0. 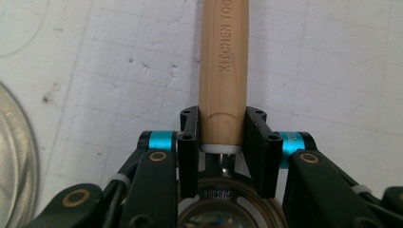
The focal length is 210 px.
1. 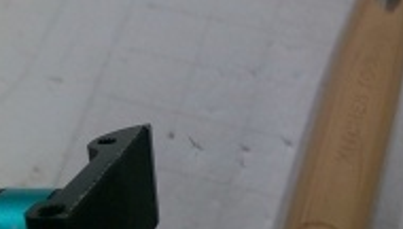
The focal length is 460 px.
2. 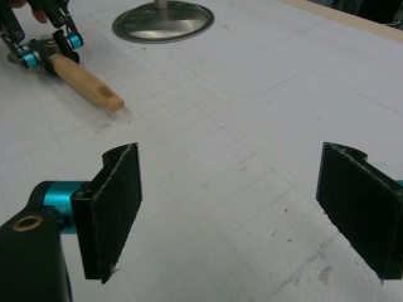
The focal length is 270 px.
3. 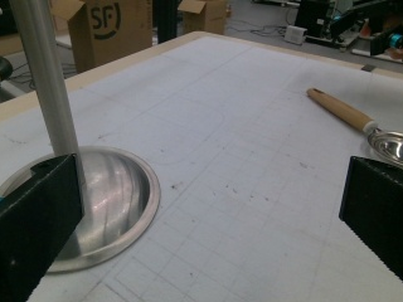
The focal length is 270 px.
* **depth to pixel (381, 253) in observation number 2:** 7.0 centimeters.
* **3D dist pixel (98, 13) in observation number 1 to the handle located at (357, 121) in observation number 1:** 10.5 centimeters.
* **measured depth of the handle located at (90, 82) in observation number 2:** 26.1 centimeters.
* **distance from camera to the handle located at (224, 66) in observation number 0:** 8.6 centimeters.
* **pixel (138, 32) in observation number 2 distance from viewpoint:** 36.9 centimeters.
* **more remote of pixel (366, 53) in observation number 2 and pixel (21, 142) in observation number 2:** Pixel (366, 53) in observation number 2.
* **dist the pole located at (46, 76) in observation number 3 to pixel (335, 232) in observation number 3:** 25.4 centimeters.
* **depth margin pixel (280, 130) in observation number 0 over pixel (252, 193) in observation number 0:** 3.1 centimeters.
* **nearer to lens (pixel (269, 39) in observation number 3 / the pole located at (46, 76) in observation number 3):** The pole located at (46, 76) in observation number 3.
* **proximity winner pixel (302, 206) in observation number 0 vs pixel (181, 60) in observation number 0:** Pixel (302, 206) in observation number 0.
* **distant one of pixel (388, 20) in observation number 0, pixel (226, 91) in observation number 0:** Pixel (388, 20) in observation number 0.
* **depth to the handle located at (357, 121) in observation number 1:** 13.0 centimeters.
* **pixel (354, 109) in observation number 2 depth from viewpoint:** 24.5 centimeters.
